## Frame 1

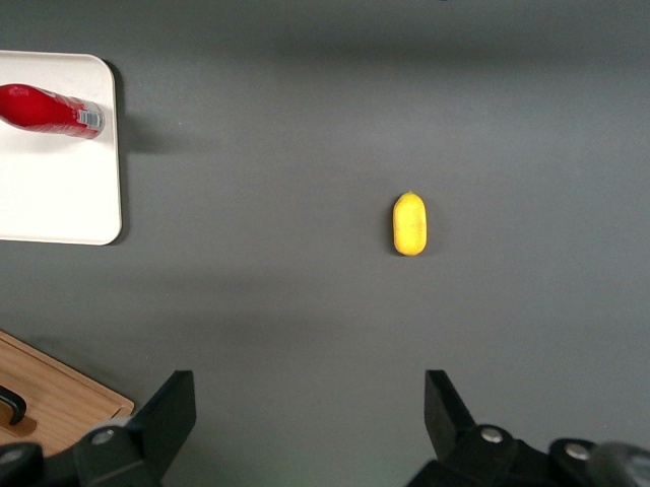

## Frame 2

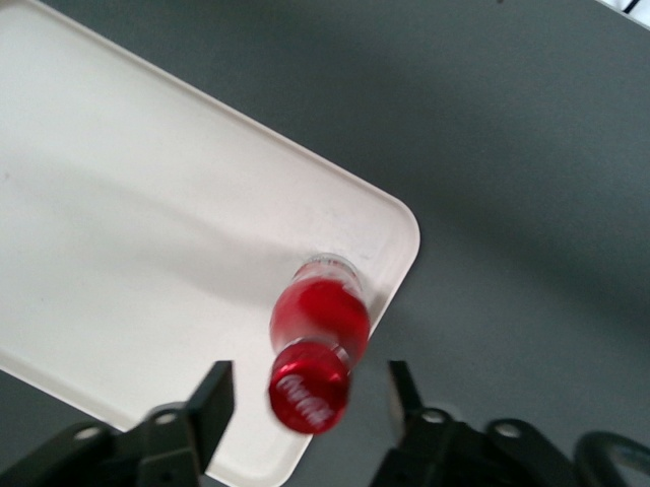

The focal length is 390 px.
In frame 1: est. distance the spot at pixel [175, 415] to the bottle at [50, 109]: 479 mm
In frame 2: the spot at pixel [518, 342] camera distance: 319 mm
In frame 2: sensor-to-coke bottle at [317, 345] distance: 136 mm
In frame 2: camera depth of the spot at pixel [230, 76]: 297 mm
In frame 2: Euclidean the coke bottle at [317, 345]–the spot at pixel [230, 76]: 241 mm
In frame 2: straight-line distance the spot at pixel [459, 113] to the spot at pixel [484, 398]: 232 mm
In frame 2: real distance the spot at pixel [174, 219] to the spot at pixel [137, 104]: 92 mm
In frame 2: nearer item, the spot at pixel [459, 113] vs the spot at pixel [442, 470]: The spot at pixel [442, 470]
